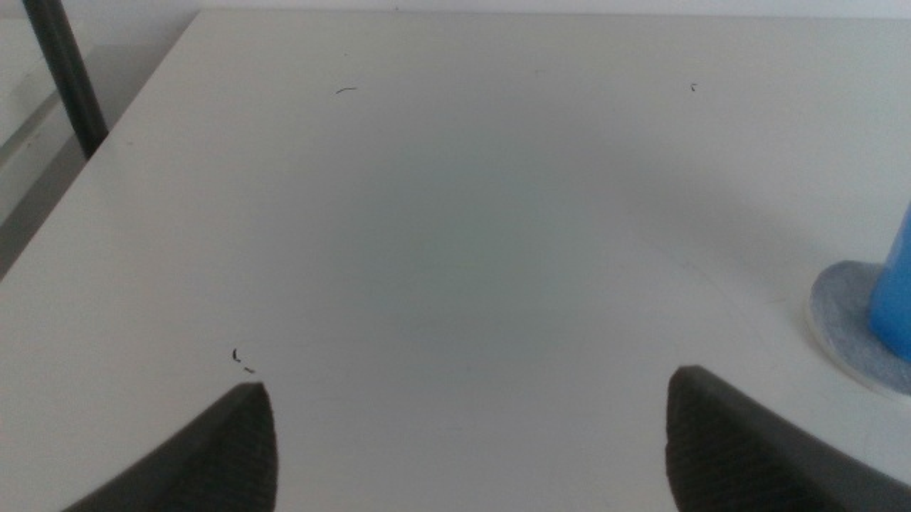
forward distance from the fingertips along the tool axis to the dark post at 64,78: 29.7 centimeters.
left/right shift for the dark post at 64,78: 23.5 centimeters left.
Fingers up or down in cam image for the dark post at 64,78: Up.
